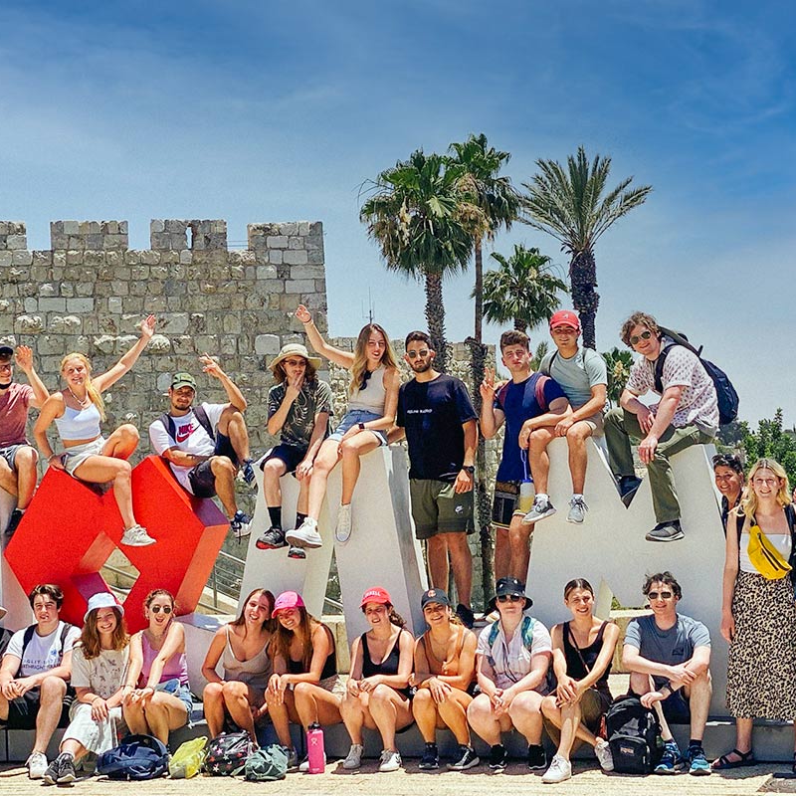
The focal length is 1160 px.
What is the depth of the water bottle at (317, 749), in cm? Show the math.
Opposite edges: (315, 724), (317, 774)
Actual size ≈ 30.6 cm
Apparent size = √((317 − 315)² + (774 − 724)²) = 50 px
Depth = focal length × actual size / apparent size = 1160 × 30.6 / 50 = 709.9 cm
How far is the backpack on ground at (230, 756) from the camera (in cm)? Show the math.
Opposite edges: (206, 747), (257, 747)
Actual size ≈ 31.0 cm
Apparent size = 257 − 206 = 51 px
Depth = focal length × actual size / apparent size = 1160 × 31.0 / 51 = 705.1 cm
